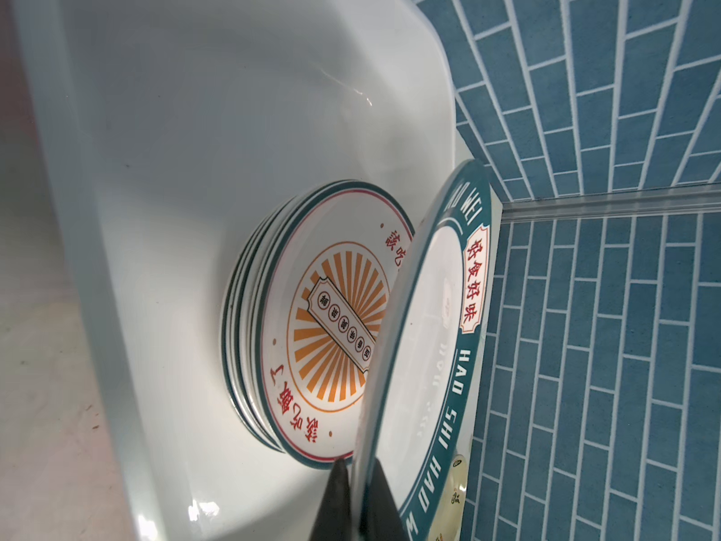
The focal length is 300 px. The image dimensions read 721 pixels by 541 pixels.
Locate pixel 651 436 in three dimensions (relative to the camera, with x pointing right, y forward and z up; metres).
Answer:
(0.488, 0.496, -0.260)

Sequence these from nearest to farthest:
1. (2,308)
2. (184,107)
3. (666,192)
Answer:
(2,308), (184,107), (666,192)

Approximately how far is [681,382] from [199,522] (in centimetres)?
70.2

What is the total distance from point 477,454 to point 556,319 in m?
0.317

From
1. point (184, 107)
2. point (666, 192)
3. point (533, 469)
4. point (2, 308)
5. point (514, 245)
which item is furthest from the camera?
point (514, 245)

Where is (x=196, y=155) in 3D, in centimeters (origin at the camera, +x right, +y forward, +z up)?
(-8.8, 16.5, 5.7)

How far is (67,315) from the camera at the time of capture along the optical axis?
0.127 metres

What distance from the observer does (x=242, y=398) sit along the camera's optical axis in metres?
0.159

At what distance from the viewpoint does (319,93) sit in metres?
0.223

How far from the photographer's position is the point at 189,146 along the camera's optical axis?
163 mm

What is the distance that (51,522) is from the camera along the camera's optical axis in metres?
0.121

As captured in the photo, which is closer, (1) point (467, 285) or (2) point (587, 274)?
(1) point (467, 285)

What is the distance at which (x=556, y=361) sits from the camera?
1.963ft

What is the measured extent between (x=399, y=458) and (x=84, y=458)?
0.149m

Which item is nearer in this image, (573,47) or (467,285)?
(467,285)

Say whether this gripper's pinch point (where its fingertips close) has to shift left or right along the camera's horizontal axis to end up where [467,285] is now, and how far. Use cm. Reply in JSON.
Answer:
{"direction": "right", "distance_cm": 6.9}

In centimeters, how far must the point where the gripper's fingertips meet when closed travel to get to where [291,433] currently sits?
9.0

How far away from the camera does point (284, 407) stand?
0.538 feet

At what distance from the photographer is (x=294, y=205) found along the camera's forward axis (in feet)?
0.568

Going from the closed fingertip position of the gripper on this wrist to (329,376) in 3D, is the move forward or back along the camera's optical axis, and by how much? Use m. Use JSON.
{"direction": "forward", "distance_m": 0.109}

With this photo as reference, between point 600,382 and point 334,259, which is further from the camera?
point 600,382

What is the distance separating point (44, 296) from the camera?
0.122 meters

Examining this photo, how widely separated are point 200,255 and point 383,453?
0.136 meters

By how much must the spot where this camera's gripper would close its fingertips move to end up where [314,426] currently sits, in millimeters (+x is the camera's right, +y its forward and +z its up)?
(-26, 95, -34)

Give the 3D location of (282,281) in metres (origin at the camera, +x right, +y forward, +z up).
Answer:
(-0.042, 0.161, -0.007)

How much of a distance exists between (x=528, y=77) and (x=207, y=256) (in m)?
0.399

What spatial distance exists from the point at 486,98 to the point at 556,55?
0.274ft
